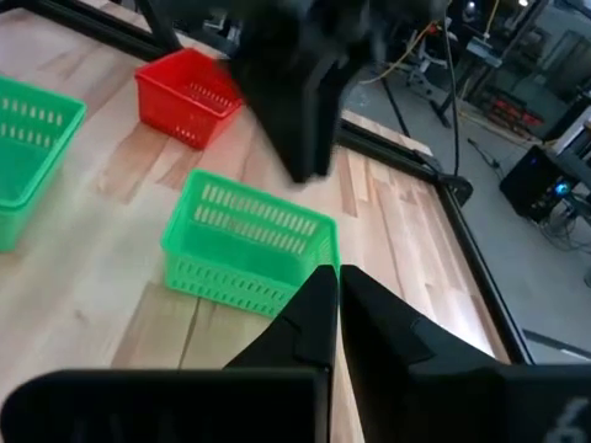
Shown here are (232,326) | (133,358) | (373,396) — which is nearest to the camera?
(373,396)

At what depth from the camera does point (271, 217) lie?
1.335ft

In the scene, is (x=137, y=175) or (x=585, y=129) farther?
(x=585, y=129)

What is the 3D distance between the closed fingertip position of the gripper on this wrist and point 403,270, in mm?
412

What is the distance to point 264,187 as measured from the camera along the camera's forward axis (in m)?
0.508

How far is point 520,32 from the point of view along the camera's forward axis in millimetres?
3923

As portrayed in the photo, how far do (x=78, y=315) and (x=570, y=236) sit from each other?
3.882 metres

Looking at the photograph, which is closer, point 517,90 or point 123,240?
point 123,240

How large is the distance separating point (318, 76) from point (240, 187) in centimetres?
20.4

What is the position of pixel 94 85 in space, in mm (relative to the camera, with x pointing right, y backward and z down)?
(-258, -519, -175)

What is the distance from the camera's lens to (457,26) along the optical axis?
12.368 feet

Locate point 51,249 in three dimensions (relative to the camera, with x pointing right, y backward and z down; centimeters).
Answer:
(-19.2, -32.0, 2.2)

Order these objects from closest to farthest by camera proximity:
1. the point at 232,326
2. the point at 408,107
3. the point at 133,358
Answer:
the point at 133,358 < the point at 232,326 < the point at 408,107

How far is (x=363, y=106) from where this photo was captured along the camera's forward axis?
3476mm

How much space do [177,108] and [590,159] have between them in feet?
13.202

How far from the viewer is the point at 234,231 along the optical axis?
16.34 inches

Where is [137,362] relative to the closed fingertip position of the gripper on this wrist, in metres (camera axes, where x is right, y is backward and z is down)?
(-0.125, -0.174, 0.080)

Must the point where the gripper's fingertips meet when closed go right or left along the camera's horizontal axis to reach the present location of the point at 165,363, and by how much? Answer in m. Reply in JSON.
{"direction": "left", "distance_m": 0.107}

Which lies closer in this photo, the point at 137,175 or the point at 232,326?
the point at 232,326

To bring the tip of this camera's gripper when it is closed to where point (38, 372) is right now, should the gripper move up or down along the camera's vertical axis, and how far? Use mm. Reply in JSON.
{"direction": "down", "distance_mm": 76}

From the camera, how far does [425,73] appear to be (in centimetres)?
442.5

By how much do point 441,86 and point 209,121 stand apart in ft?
15.070

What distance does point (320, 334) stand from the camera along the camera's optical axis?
0.068 meters

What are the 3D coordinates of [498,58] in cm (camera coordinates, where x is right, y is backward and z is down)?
(205.2, -396.1, -165.3)

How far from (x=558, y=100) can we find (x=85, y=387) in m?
5.298

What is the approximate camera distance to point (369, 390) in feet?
0.248

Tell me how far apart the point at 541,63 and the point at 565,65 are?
24.2cm
